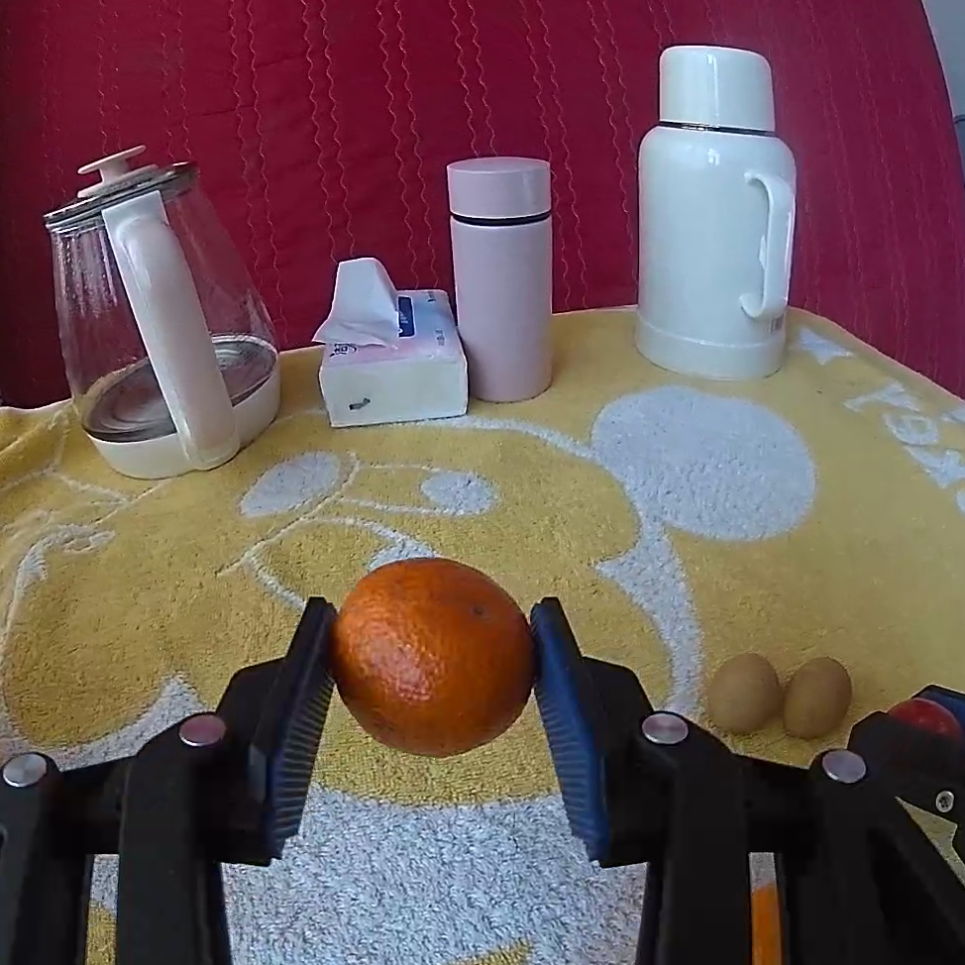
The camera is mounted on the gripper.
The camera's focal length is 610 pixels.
> If a function returns true when its first argument is nearer the camera, does `check(the orange at <432, 652>, the tissue pack)` return true?
1: no 2: yes
2
> Does reaching the orange at <432, 652> with the camera take a longer move than reaching the tissue pack?
1: no 2: yes
1
> Trimming the picture strip by strip from its top, does the tissue pack survive longer than the orange at <432, 652>?
1: no 2: yes
1
